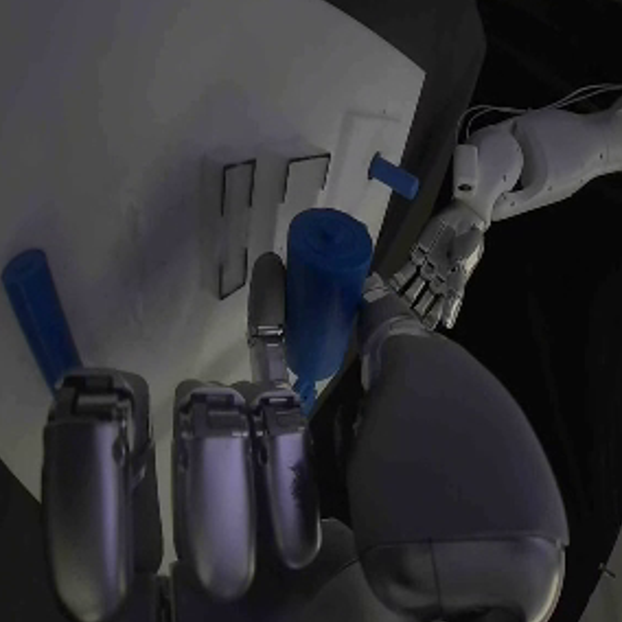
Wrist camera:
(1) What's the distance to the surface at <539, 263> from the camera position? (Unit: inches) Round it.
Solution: It's about 32 inches away.
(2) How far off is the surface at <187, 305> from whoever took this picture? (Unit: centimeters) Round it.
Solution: Roughly 14 centimeters.
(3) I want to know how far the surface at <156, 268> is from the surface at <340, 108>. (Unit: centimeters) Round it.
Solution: Estimated: 14 centimeters.
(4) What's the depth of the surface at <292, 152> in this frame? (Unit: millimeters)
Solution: I'd estimate 161 millimeters.
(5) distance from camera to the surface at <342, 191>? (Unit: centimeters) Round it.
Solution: The depth is 22 centimeters.
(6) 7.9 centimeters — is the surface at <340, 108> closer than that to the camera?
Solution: no
